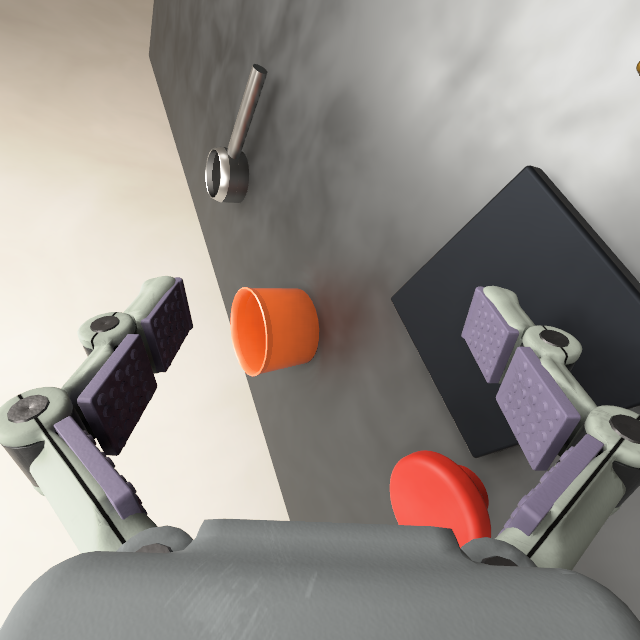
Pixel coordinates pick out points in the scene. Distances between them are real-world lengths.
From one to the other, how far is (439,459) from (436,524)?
2.7 centimetres

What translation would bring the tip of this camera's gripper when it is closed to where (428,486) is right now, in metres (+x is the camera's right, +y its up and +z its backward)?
(0.043, -0.076, -0.015)

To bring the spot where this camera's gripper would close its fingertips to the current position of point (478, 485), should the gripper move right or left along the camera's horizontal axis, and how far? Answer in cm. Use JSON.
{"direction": "right", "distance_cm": 6.8}

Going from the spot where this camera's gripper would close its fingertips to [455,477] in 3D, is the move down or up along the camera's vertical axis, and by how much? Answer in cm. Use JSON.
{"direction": "down", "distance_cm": 6.9}

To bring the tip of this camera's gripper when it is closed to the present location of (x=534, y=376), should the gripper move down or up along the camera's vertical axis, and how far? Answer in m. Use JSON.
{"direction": "down", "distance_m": 0.020}

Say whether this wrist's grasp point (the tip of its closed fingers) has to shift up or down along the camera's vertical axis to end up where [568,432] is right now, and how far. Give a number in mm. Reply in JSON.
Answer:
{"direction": "down", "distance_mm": 32}

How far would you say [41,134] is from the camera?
1.07 metres

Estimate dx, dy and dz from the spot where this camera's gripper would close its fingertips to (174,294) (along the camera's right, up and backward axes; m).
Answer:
(-0.054, 0.003, 0.013)

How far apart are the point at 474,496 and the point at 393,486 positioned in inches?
1.58

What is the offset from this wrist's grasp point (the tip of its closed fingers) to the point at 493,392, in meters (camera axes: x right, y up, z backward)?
(0.079, -0.040, -0.033)

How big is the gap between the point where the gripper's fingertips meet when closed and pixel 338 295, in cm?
14.4

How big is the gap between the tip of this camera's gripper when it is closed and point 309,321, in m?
0.16

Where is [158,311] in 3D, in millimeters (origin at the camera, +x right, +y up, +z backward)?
(-51, 3, -116)

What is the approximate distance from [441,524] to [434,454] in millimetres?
27

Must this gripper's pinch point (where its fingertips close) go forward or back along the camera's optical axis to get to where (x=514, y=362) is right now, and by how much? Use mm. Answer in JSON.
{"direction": "back", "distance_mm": 34}

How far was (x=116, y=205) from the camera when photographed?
1056mm

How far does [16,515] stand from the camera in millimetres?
624

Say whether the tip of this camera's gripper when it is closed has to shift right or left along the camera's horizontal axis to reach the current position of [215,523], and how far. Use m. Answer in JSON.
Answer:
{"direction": "left", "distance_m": 0.018}

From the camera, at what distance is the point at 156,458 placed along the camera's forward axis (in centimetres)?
76.3

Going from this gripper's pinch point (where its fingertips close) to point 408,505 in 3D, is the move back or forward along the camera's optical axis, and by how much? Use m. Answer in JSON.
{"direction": "forward", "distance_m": 0.026}
